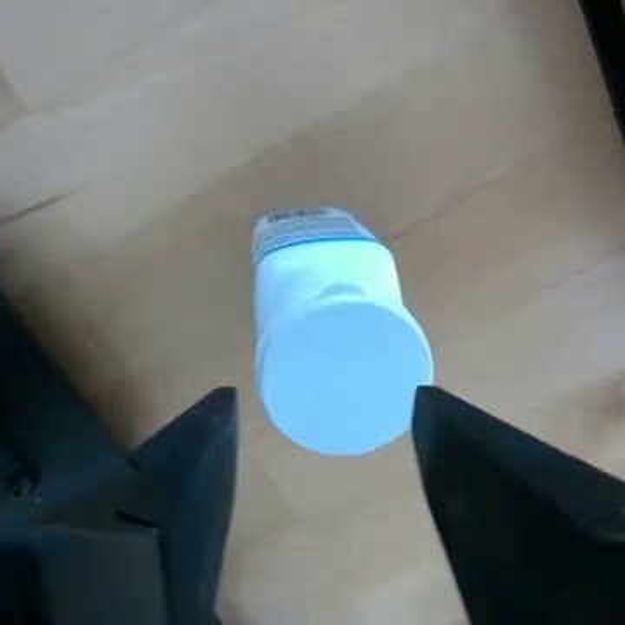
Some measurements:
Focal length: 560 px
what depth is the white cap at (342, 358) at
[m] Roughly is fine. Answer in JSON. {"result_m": 0.12}
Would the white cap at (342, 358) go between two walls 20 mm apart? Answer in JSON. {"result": false}
